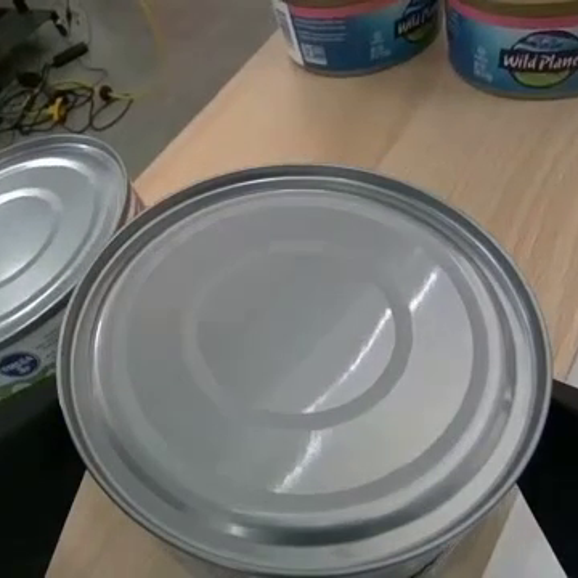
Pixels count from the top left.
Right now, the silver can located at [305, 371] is 23 millimeters from the gripper tips.
